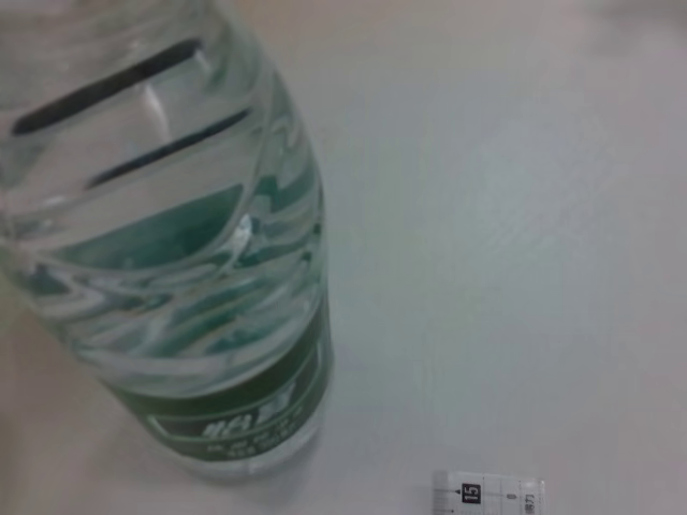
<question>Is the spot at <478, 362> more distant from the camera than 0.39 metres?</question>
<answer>nope</answer>
